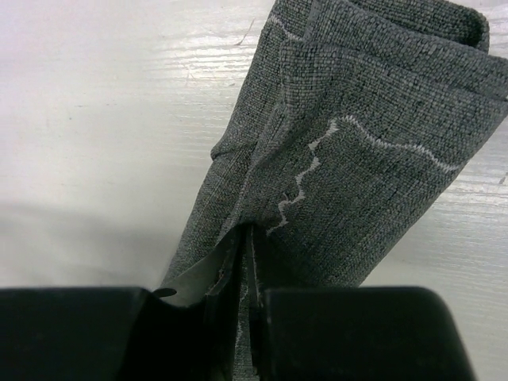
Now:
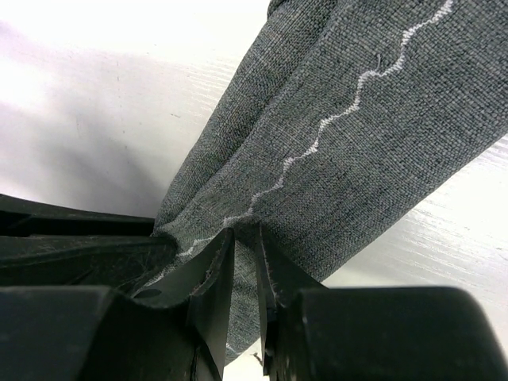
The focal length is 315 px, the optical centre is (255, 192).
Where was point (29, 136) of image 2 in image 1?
hidden
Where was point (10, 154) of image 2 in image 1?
hidden
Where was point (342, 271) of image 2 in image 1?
hidden
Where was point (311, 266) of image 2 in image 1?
on the gripper
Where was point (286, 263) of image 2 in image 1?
on the gripper
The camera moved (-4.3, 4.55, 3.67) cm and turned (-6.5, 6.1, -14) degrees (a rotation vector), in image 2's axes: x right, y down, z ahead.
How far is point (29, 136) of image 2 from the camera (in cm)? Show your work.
In image 1: hidden, so can't triangulate
Estimated depth ≈ 19.1 cm
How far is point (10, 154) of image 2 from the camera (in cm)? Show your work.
In image 1: hidden, so can't triangulate
Estimated depth ≈ 20.3 cm
